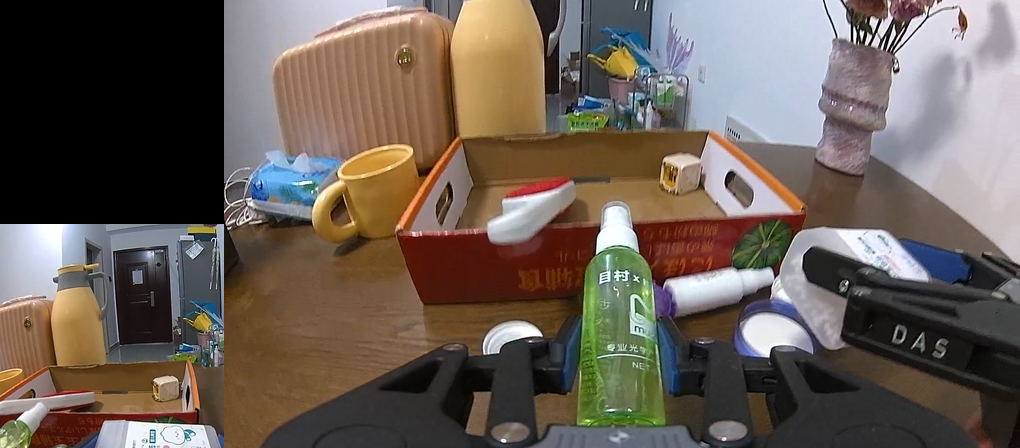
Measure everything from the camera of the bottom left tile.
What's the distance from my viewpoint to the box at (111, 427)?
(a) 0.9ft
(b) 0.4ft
b
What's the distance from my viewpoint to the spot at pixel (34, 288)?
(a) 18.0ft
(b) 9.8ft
b
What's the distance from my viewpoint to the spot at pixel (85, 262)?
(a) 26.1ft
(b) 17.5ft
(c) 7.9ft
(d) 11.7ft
d
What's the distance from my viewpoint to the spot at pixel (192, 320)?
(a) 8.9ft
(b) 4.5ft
a
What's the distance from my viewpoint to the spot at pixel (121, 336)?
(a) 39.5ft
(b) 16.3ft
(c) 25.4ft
b
